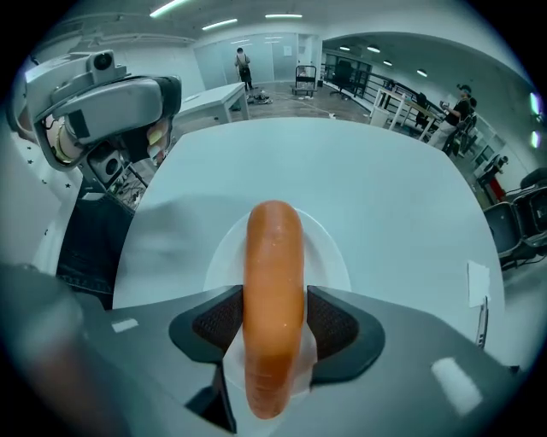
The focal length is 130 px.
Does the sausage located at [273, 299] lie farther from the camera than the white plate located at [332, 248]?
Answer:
No
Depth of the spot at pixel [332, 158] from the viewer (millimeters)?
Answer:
Estimated at 192 millimeters.
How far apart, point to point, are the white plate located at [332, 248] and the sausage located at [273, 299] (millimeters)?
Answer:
Around 73 millimeters, point to point.
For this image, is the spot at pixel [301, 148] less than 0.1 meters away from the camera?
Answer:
No
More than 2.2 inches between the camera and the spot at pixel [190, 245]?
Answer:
Yes
